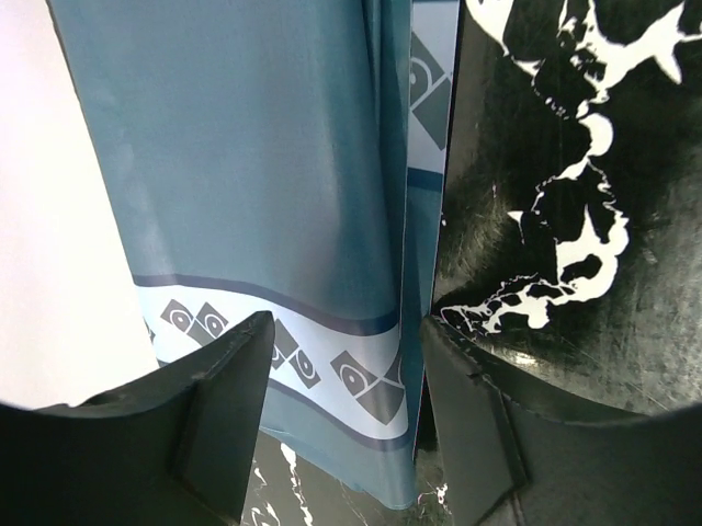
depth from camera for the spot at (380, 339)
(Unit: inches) about 5.6 in
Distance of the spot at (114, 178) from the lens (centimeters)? about 19.4 cm
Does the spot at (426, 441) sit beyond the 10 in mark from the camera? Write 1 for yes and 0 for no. 0
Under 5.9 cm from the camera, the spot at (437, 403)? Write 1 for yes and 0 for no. 0
